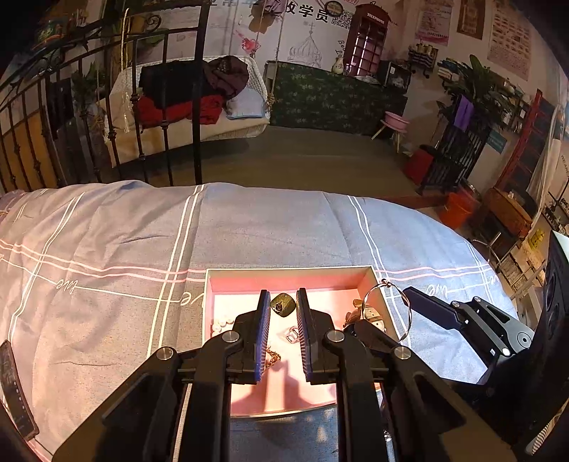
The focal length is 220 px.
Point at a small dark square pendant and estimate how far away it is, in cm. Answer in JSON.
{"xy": [283, 304], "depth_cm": 12.5}
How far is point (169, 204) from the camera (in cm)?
34.7
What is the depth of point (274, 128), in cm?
212.2
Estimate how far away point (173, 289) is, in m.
0.253
